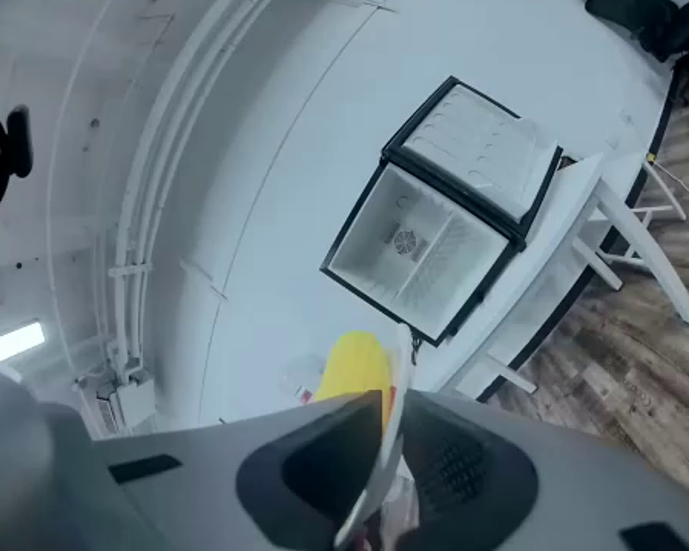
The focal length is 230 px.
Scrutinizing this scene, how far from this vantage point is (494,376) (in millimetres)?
1187

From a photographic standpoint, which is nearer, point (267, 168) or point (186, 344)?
point (267, 168)

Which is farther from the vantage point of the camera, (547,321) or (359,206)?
(547,321)

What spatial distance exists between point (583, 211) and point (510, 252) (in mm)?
225

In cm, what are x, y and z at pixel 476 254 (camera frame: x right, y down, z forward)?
(47.2, -7.9, 74.5)

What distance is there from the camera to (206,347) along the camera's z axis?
208.7cm

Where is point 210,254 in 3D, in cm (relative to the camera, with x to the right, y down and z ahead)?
(-109.5, -17.1, 184.0)

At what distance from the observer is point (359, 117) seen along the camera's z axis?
1.245m

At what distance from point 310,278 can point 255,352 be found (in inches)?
33.17

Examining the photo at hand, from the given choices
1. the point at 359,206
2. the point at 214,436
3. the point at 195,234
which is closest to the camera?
the point at 214,436

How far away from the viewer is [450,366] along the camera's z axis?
0.553 metres

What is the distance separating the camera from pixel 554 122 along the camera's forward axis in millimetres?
816

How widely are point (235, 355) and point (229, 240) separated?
0.970m

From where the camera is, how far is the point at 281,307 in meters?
1.663

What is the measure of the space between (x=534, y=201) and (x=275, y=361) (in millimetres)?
1887

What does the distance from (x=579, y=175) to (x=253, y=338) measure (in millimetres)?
2089

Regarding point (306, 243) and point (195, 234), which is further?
point (195, 234)

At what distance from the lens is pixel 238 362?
195.2cm

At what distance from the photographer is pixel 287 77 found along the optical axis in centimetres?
136.7

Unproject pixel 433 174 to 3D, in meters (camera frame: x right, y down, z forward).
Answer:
(0.219, -0.263, 0.534)

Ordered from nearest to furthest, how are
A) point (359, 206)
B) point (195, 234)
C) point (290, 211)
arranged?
point (359, 206) → point (290, 211) → point (195, 234)

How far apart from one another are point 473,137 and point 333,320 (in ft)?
4.212

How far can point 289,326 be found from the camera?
5.471 ft
